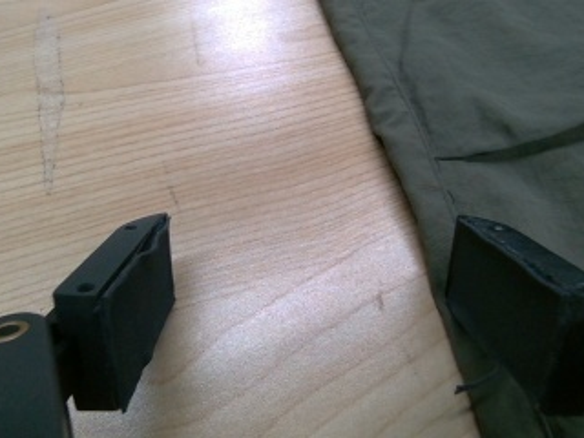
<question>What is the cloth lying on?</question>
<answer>A light wooden surface</answer>
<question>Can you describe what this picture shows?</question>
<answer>A dark green piece of fabric lies on a light wooden surface, with two black gripper fingers at the bottom of the view.</answer>
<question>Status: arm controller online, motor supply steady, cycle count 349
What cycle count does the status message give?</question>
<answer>349 cycles</answer>
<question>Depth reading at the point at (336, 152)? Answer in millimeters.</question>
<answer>131 millimeters</answer>
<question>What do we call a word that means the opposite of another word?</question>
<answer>A word with the opposite meaning is called an antonym.</answer>
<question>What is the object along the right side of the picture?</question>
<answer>A piece of dark green fabric</answer>
